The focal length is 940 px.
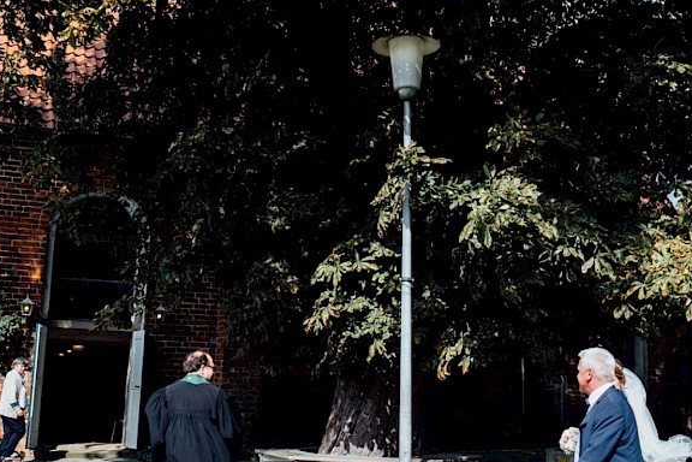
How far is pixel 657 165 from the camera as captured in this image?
960 centimetres

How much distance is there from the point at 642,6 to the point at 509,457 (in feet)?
28.1

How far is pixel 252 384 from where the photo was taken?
57.1 ft

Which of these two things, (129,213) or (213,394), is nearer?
(213,394)

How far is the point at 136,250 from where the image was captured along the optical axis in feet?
39.0

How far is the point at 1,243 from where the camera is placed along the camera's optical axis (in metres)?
16.7

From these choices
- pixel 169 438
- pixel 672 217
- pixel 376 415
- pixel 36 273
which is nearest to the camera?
pixel 169 438

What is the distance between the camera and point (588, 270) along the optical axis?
8.32m

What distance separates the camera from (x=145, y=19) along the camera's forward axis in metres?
11.5

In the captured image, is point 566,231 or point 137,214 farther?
point 137,214

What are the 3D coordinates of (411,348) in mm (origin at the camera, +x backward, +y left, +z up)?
(-8844, -618, -1104)

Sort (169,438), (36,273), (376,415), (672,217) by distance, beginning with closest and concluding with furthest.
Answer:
(169,438), (672,217), (376,415), (36,273)

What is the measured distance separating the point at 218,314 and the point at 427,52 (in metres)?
9.94

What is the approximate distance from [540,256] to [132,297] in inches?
220

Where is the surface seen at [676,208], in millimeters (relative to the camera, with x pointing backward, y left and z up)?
(-8949, -3210, 221)

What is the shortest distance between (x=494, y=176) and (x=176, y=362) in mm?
9897

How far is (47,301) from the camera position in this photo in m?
16.8

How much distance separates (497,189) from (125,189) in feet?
17.4

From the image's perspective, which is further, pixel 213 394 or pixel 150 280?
pixel 150 280

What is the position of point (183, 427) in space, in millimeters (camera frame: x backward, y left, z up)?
(-7497, 1272, -1545)

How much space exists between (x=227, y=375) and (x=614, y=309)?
32.2 ft

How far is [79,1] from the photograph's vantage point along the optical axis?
34.6 feet

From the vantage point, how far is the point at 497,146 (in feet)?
29.2
